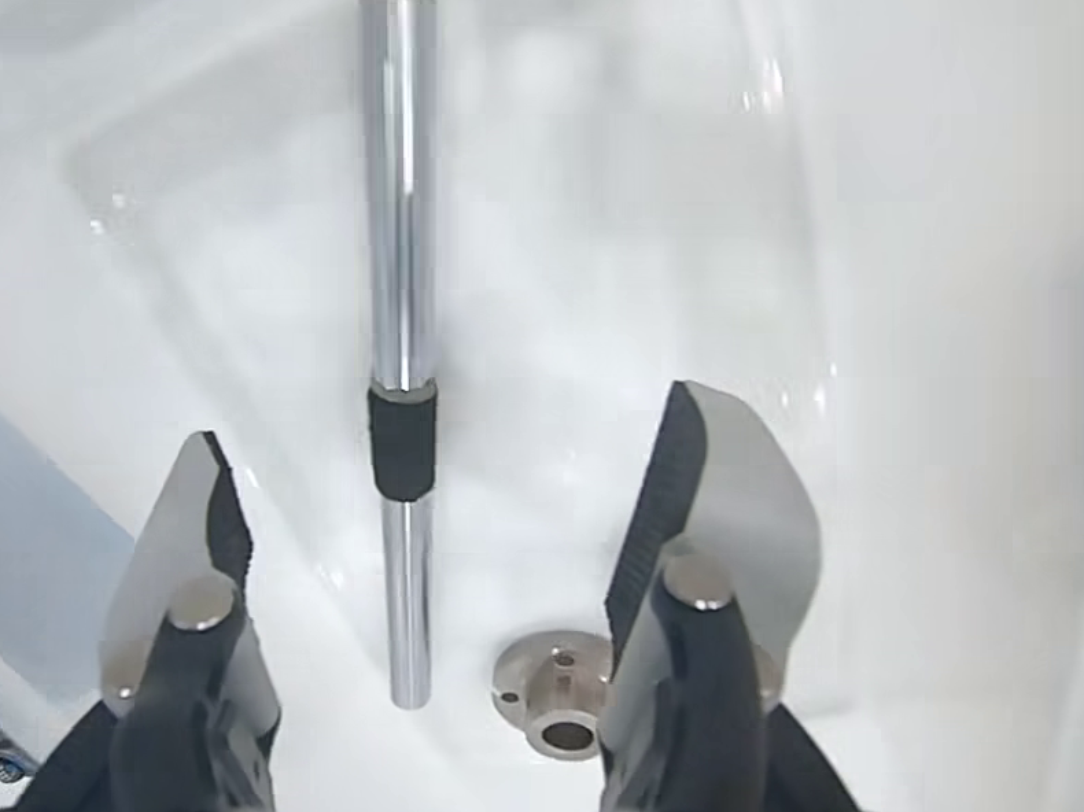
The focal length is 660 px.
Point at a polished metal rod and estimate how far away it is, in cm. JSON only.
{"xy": [402, 224], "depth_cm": 17.2}
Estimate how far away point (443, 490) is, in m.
0.220
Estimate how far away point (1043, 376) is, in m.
0.169
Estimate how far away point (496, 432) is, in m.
0.206
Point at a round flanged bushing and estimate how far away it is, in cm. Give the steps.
Pixel: (555, 705)
Edges: (539, 753), (558, 630)
Size in the image = sqrt((558 - 539)**2 + (753 - 630)**2) = 124 px
True size ~ 4.5 cm
Depth = focal length * true size / size in the image = 660 * 4.5 / 124 = 24.0 cm
